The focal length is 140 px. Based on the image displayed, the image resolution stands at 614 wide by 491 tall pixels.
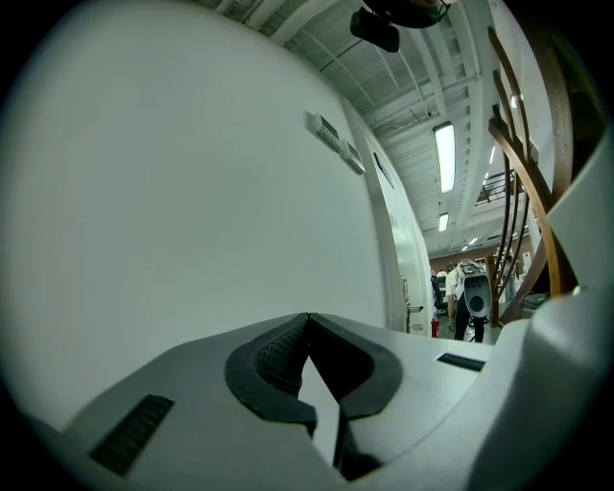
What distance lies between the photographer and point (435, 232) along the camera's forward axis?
3.48 metres

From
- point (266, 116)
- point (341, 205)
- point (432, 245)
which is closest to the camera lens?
point (266, 116)

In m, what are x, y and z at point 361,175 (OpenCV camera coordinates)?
(0.167, -0.208, 0.404)

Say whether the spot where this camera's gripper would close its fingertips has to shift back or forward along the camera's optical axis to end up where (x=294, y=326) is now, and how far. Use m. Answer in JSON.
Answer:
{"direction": "back", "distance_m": 0.023}

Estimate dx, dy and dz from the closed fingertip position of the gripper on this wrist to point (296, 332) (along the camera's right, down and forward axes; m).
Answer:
(-0.014, 0.005, -0.023)

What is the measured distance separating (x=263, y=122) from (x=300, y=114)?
0.14 metres

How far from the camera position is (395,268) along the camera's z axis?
0.36 metres

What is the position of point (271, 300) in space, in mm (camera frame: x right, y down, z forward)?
(-32, 52, 126)

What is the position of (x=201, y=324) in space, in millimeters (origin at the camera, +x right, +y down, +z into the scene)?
(-75, 58, 83)

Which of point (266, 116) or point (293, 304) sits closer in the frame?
point (293, 304)

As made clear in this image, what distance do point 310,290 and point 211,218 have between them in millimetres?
123

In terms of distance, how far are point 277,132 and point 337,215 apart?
16.2 cm

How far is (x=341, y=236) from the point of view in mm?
234

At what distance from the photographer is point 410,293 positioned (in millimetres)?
614

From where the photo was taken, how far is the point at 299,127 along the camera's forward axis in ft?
0.76

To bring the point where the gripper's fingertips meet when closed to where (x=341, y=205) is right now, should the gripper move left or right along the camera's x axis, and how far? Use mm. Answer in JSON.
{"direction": "right", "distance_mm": 56}

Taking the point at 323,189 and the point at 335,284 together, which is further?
the point at 323,189

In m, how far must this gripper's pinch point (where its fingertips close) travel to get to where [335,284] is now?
0.09

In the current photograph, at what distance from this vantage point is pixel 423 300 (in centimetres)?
104.7

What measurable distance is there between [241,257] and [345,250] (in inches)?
6.66

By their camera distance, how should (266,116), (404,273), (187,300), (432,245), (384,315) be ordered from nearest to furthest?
(187,300) → (266,116) → (384,315) → (404,273) → (432,245)

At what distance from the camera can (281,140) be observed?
0.609ft

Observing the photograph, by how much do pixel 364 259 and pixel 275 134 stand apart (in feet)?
0.88

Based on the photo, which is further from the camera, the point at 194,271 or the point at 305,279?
the point at 305,279

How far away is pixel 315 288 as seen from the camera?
16.7 centimetres

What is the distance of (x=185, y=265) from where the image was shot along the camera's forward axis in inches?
3.35

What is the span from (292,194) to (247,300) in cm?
13.1
